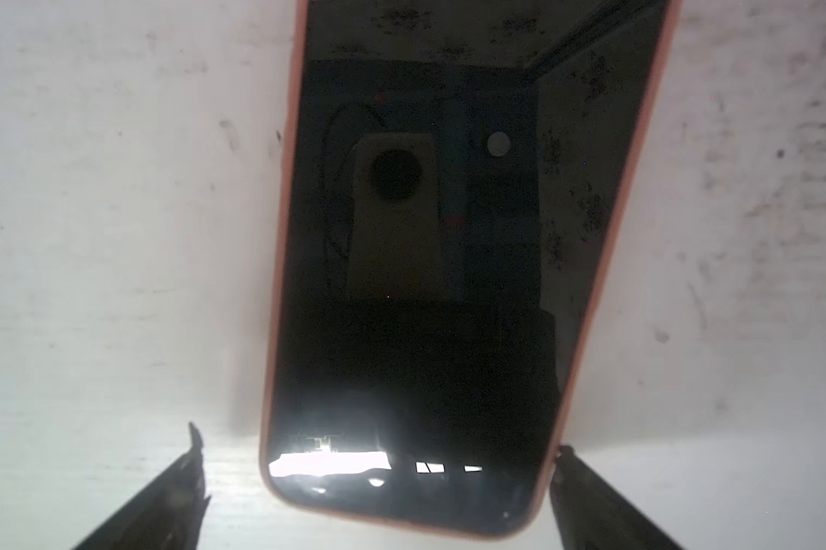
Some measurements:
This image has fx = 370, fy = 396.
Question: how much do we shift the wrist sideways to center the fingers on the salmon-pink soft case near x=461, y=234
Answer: Approximately 20mm right.

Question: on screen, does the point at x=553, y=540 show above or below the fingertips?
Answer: The point at x=553, y=540 appears below the fingertips in the 2D image.

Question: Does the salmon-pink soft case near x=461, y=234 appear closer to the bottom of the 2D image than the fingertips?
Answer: No.

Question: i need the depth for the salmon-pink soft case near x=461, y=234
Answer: Estimated at 85mm.

